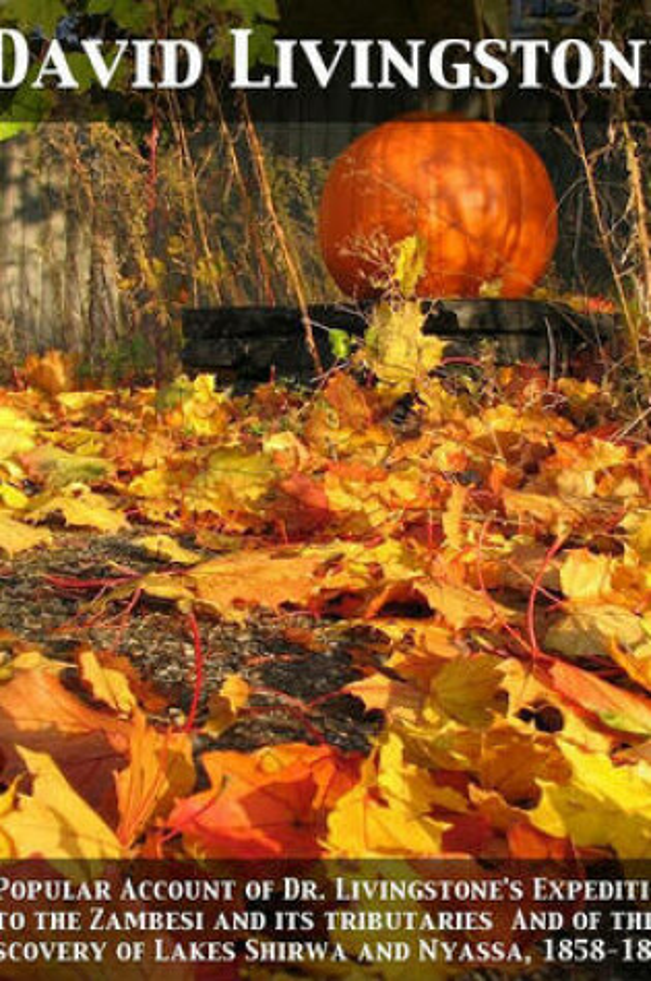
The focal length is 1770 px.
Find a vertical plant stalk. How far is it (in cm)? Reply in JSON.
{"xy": [282, 236], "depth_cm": 209.1}
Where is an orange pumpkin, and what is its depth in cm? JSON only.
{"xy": [439, 207], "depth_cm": 232.9}
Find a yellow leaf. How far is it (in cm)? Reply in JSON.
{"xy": [151, 777], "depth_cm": 111.8}
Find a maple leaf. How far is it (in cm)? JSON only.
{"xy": [265, 802], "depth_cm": 111.8}
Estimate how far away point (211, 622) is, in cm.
138.6
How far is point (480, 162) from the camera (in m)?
2.347
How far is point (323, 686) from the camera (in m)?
1.283
